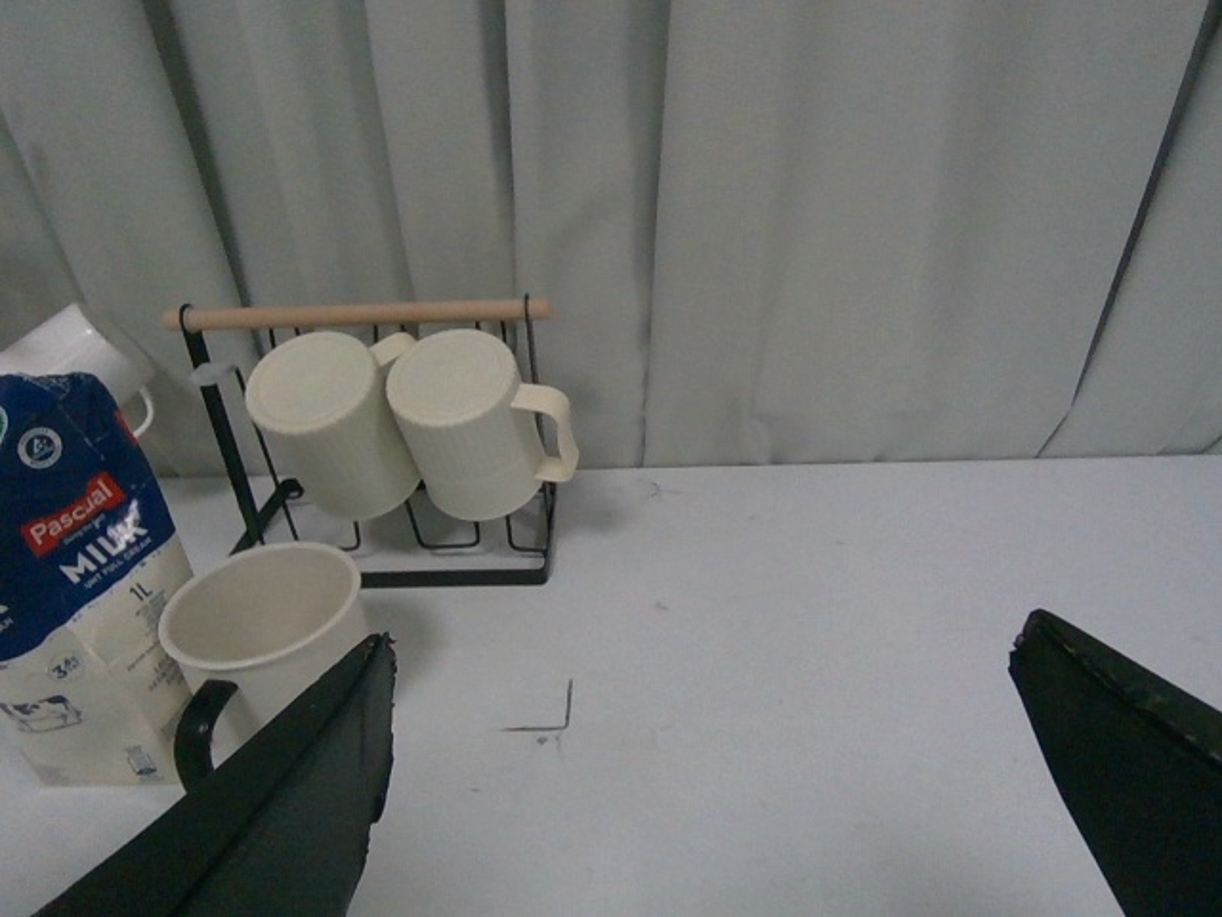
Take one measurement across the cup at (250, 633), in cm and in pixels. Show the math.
True span ≈ 9.2 cm
Edge pixels: (189, 683), (347, 556)
Span in pixels = sqrt((347 - 189)^2 + (683 - 556)^2) = 203 px
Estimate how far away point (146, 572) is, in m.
0.356
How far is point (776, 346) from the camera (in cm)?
55.8
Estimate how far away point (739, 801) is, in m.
0.369
